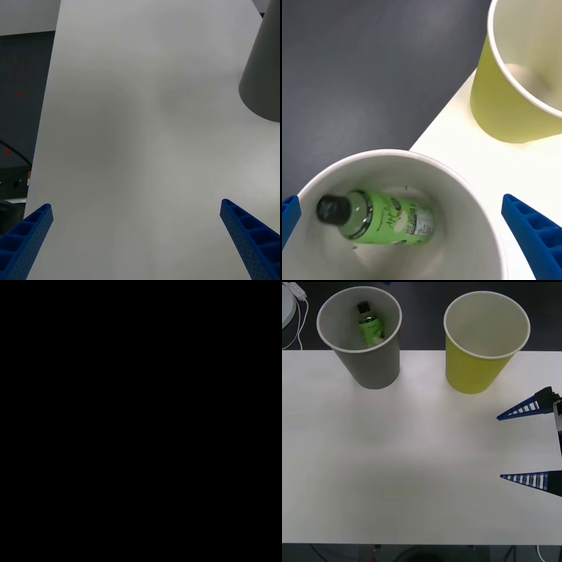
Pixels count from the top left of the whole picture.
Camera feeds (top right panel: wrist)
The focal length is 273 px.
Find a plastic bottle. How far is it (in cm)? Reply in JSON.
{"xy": [386, 225], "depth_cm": 31.4}
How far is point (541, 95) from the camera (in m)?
0.502
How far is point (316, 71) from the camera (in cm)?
136.3
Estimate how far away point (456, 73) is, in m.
1.339
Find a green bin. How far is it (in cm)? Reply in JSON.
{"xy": [508, 110], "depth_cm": 34.0}
